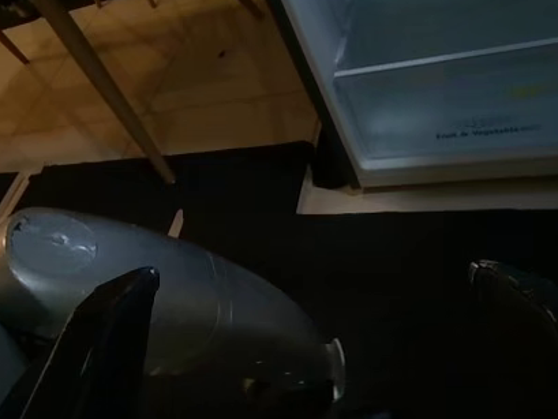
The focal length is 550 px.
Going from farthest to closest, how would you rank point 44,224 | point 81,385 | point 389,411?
point 389,411 > point 44,224 > point 81,385

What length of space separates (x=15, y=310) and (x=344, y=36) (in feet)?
2.42

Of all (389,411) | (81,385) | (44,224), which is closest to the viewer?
(81,385)

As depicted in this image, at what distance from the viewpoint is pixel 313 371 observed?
0.57m

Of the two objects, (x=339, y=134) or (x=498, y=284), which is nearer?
(x=498, y=284)

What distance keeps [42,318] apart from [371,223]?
31.24 inches

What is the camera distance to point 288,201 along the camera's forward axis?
1.15 meters

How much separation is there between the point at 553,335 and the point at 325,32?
32.97 inches

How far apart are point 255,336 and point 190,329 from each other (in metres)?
0.08

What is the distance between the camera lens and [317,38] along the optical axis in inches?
33.07

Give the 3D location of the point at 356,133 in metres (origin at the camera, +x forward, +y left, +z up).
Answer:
(0.987, -0.139, 0.138)

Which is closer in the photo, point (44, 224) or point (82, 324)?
point (82, 324)

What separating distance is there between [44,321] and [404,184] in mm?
840

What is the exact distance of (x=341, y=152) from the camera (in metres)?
1.01

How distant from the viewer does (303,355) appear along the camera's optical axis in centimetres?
53.1

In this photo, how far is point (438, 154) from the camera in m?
0.98

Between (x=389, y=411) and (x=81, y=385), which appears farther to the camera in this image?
(x=389, y=411)

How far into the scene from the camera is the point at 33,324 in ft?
0.98

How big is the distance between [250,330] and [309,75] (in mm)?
538

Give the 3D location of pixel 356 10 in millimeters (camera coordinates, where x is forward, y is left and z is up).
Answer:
(876, -125, 322)

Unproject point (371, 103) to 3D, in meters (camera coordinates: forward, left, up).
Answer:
(0.937, -0.158, 0.183)

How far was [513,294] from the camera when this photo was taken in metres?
0.09

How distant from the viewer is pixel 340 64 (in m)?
0.90
